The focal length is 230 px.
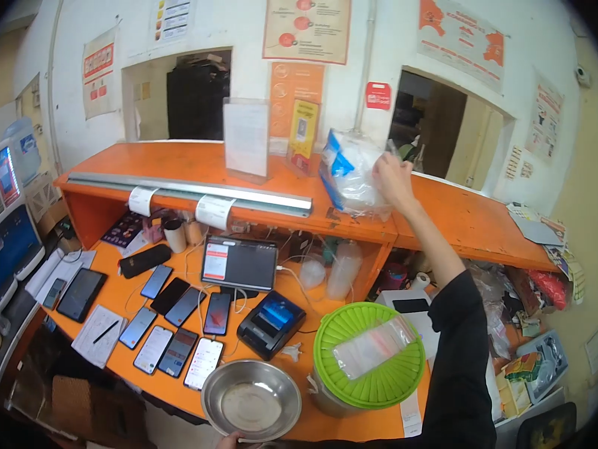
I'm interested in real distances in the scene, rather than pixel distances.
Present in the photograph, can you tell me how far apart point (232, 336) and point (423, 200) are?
0.740m

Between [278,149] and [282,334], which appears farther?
[278,149]

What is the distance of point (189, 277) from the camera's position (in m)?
0.796

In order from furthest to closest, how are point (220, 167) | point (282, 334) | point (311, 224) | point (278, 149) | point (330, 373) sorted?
point (278, 149) → point (220, 167) → point (282, 334) → point (311, 224) → point (330, 373)

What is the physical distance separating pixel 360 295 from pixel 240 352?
39.5cm

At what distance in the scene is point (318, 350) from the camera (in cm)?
39.1

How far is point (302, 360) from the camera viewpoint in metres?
0.582

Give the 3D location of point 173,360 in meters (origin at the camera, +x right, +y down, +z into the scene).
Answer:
(-0.360, 0.392, 0.506)

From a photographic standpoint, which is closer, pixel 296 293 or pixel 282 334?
pixel 282 334

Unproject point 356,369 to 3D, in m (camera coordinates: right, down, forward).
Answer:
(0.110, 0.272, 0.363)

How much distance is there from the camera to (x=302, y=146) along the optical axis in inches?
25.58

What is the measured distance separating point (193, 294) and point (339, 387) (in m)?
0.604

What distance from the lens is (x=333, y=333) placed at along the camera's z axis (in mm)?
434

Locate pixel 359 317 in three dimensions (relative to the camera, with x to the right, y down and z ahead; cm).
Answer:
(13.7, 20.7, 47.4)

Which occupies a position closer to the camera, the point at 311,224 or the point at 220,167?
the point at 311,224

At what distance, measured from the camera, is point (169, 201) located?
50.2 cm

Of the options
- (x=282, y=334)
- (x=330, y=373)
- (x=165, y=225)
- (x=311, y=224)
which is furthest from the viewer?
(x=165, y=225)

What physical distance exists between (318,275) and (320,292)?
6.1 cm

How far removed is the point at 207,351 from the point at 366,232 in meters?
0.541

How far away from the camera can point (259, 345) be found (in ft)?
1.857

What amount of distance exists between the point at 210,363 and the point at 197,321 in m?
0.157

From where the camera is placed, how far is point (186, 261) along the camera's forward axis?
2.809 feet

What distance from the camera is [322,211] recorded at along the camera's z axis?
50.7cm
